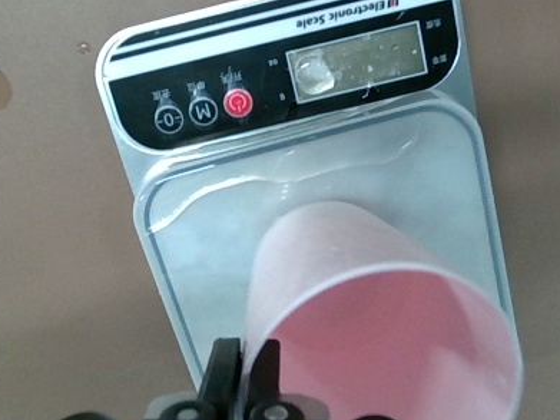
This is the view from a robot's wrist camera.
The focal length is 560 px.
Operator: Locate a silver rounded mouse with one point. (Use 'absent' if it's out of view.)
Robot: absent
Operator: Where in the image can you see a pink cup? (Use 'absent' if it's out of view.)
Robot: column 384, row 336
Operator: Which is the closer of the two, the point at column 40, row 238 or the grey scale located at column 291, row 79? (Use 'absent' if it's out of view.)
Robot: The grey scale located at column 291, row 79
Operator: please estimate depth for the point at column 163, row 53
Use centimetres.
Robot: Approximately 21.5 cm
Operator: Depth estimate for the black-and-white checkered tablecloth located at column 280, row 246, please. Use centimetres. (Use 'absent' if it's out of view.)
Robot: absent
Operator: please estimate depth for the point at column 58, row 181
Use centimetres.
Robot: Approximately 25.3 cm
